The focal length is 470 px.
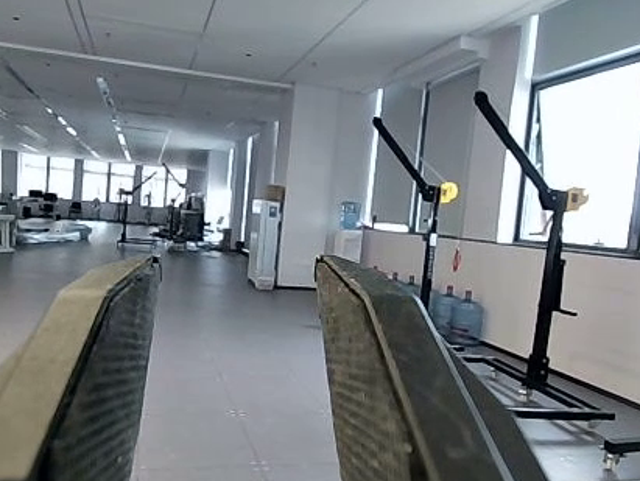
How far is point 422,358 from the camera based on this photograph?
6.7 centimetres

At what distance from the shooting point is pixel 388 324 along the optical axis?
0.071 meters

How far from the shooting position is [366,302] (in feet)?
0.244

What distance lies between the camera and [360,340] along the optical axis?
7.4 cm

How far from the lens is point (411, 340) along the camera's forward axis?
69mm

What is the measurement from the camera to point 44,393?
5.6 centimetres

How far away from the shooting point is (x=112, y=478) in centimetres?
7.2
